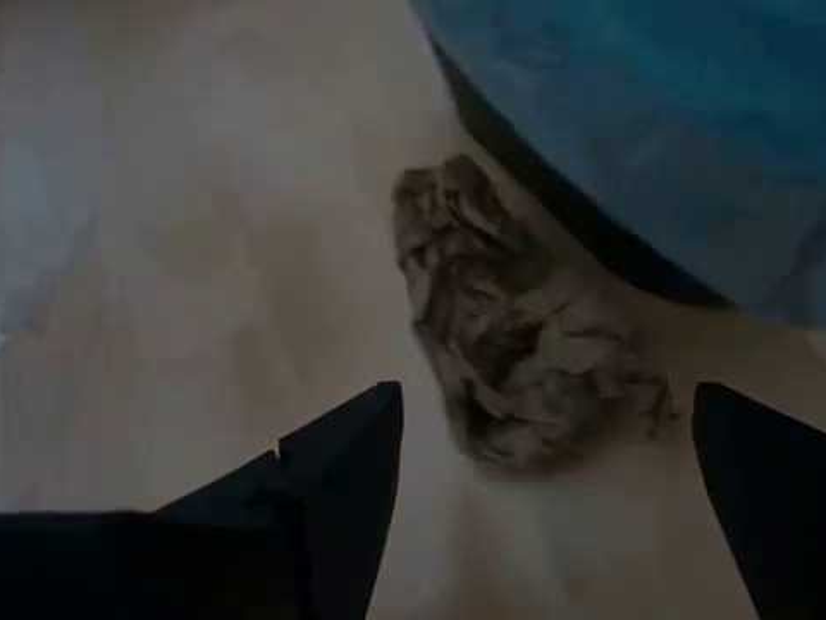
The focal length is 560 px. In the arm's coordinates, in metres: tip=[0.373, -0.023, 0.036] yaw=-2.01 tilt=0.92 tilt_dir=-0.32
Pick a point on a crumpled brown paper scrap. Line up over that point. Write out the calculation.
Crumpled brown paper scrap: pixel (513, 352)
Going straight down, the gripper lands at: (555, 455)
Offset right in the image ≈ -0.008 m
Offset up in the image ≈ 0.023 m
Image right, in the arm's axes = (cos(yaw), sin(yaw)) = (cos(-2.01), sin(-2.01)) = (-0.425, -0.905)
Image up, in the arm's axes = (-sin(yaw), cos(yaw)) = (0.905, -0.425)
Move = offset right × image right + offset up × image up = -0.008 × (-0.425, -0.905) + 0.023 × (0.905, -0.425) = (0.024, -0.003) m
Target = tip + move = (0.373, -0.023) + (0.024, -0.003) = (0.397, -0.026) m
Length of the move = √(0.024² + (-0.003)²) = 0.024 m
Lined up before moving (within 0.02 m)? 0.024 ≥ 0.02, so no
